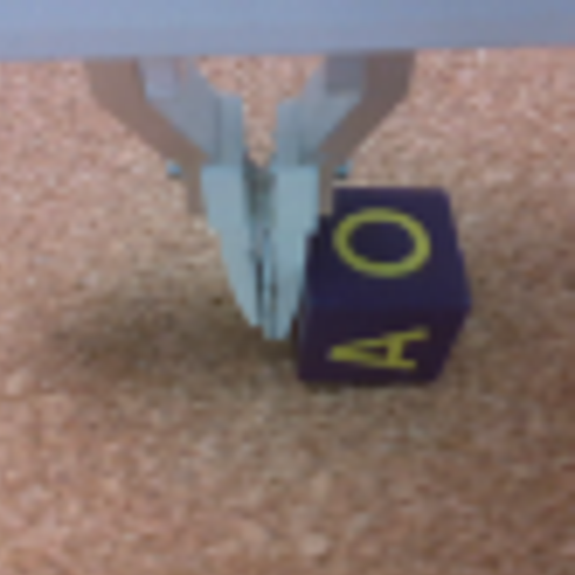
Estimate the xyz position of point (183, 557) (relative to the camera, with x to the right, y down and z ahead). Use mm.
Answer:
(-23, 60, 163)

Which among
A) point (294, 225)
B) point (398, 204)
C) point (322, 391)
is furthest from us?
point (294, 225)

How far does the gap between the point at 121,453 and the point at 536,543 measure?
98 millimetres

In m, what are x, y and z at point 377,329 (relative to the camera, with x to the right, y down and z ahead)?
(0.028, 0.013, 0.230)

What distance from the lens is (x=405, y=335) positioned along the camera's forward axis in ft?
0.766

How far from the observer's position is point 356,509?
0.163 metres

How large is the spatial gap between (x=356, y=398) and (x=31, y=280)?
0.103 meters

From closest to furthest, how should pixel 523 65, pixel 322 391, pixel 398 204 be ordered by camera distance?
pixel 398 204 < pixel 322 391 < pixel 523 65

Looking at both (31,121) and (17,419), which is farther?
(31,121)

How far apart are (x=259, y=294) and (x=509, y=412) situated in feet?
0.298

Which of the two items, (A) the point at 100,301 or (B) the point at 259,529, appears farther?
(A) the point at 100,301

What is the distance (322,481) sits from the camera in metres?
0.168

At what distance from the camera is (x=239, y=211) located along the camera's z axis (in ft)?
0.664

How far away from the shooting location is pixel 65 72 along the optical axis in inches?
10.65

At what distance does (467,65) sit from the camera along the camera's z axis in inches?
9.63

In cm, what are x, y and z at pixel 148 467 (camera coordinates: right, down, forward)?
(-3.4, 4.4, 17.7)

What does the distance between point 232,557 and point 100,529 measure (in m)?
0.032

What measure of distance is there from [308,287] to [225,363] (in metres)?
0.033

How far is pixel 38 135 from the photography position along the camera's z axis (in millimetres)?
253

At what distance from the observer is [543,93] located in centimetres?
23.3

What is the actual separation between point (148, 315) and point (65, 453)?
0.141 feet

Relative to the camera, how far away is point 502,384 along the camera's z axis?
0.578 feet

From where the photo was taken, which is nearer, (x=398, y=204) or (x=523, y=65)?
(x=398, y=204)
